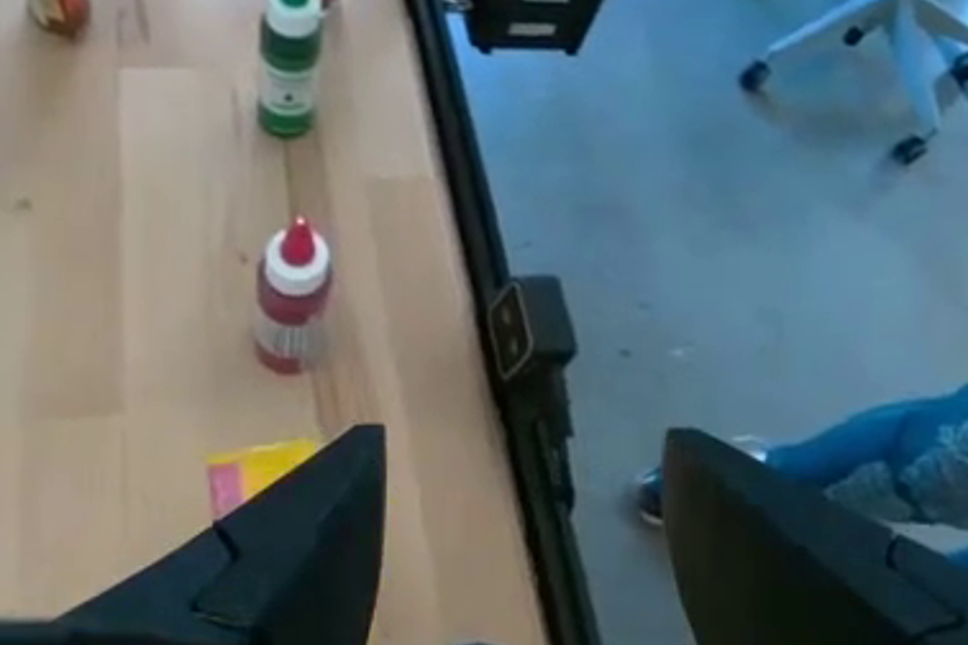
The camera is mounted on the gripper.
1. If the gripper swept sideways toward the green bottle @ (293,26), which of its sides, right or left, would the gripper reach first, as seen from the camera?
Right.
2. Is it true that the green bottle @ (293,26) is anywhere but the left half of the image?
No.
